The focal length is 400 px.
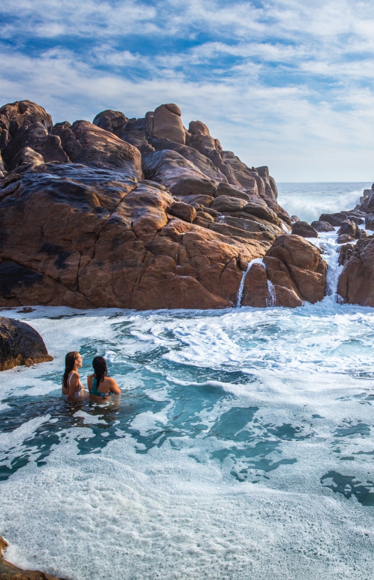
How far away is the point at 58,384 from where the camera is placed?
5844mm

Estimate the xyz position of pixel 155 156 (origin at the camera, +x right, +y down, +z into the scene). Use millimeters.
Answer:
(-1659, -7072, 21312)

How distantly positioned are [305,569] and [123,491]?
1.53m

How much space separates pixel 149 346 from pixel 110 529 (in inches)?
190

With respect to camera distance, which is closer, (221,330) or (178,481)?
(178,481)

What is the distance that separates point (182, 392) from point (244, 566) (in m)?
3.11

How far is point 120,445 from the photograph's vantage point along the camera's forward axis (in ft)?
13.7

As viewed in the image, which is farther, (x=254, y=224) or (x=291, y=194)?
(x=291, y=194)

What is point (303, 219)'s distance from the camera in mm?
41438

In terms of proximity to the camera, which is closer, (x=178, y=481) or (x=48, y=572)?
(x=48, y=572)

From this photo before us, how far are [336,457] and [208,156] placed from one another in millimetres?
25861

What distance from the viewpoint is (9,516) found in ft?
9.91

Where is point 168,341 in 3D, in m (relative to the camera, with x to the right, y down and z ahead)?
(-0.36, 1.01, 7.95)

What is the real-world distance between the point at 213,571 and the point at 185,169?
18.9 metres

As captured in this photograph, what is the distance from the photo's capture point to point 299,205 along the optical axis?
1802 inches

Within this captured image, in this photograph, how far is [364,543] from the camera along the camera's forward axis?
8.93ft

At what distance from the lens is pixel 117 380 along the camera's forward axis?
610cm

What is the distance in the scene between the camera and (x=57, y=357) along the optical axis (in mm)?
7098

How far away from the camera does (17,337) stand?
21.5 feet

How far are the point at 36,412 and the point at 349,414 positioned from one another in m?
3.72

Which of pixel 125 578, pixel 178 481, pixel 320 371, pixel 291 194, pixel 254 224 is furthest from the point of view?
pixel 291 194

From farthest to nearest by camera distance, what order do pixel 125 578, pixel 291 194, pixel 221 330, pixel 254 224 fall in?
1. pixel 291 194
2. pixel 254 224
3. pixel 221 330
4. pixel 125 578

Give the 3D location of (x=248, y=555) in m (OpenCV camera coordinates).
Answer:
(0.41, 1.75, 2.66)
